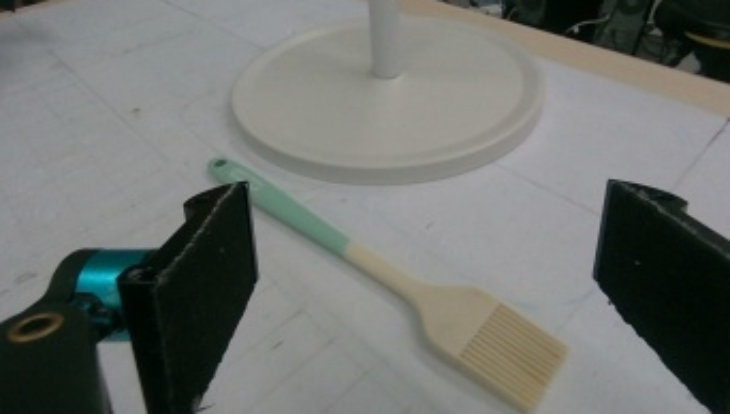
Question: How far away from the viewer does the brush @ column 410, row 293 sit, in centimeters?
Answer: 18.8

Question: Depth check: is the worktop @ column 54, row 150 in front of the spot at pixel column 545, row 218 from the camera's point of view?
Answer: no

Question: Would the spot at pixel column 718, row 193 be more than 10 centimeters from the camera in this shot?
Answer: yes

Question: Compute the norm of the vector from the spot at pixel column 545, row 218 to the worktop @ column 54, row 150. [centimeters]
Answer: 29.3

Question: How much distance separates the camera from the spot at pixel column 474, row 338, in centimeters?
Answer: 16.9

